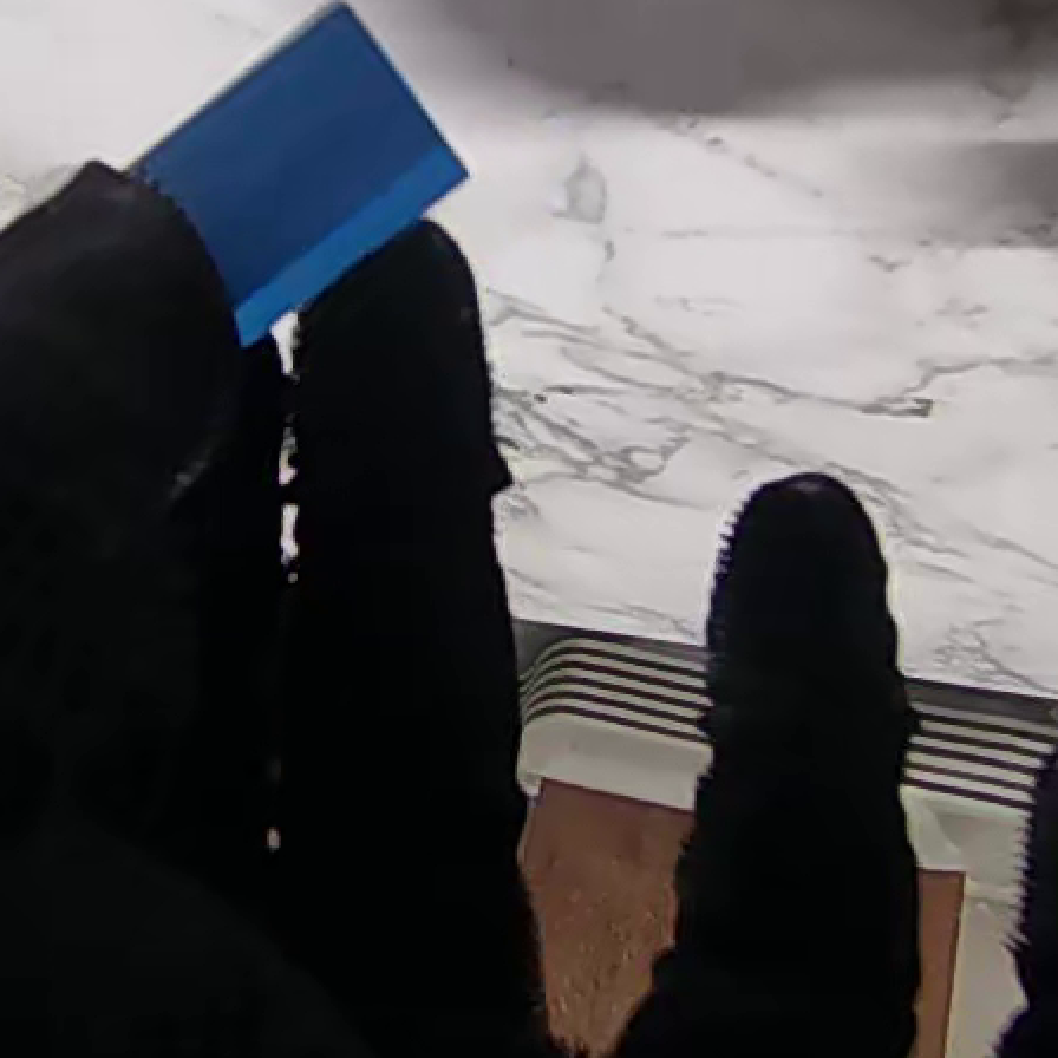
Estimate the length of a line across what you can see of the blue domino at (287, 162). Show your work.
Actual size ≈ 2.1 cm
Opposite edges: (230, 86), (361, 259)
Apparent size = √((361 − 230)² + (259 − 86)²) = 217 px
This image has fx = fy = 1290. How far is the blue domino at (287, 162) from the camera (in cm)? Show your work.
Depth = focal length × actual size / apparent size = 1290 × 2.1 / 217 = 12.5 cm
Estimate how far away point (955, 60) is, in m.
0.123
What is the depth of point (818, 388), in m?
0.210
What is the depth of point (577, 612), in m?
0.466
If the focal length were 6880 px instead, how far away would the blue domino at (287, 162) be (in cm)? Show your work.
Depth = focal length × actual size / apparent size = 6880 × 2.1 / 217 = 66.6 cm
